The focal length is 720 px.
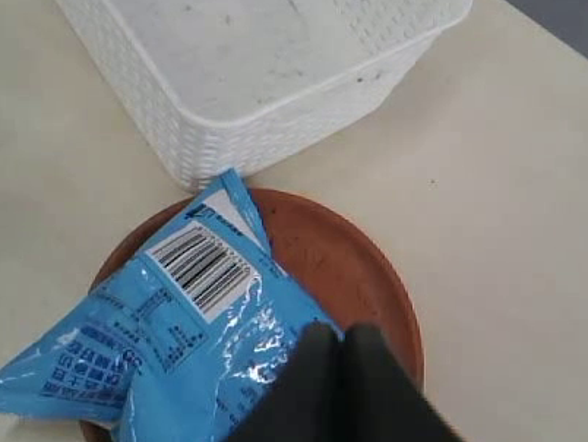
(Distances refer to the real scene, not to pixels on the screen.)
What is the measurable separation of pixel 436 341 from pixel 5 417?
0.193m

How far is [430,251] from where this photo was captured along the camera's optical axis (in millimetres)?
368

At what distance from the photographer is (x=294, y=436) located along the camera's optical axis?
0.081 meters

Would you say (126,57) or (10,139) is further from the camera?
(10,139)

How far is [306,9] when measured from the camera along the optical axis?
0.406m

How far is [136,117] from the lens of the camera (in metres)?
0.344

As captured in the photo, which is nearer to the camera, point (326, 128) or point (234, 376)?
point (234, 376)

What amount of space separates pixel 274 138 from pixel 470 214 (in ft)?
0.408

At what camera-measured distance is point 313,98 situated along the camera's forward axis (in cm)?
29.5

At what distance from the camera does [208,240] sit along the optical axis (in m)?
0.296

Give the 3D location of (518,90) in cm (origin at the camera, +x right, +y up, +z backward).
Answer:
(13.2, 7.7, -41.8)

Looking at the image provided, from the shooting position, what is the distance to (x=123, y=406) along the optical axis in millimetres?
271

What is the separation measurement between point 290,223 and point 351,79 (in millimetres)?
77

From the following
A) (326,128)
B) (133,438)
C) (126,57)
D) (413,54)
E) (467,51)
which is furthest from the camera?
(467,51)

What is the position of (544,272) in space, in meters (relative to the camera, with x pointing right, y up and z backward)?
(0.132, -0.027, -0.376)

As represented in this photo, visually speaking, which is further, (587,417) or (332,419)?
(587,417)

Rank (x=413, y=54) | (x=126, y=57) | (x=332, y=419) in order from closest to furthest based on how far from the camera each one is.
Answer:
1. (x=332, y=419)
2. (x=126, y=57)
3. (x=413, y=54)

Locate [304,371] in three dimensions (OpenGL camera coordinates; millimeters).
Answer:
(2, -20, -98)

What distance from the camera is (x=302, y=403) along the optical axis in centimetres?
8.9

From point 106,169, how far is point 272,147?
0.082 metres

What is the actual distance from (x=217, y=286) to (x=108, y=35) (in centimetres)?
11.3

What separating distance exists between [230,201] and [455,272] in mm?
127

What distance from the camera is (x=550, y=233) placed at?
1.267 feet
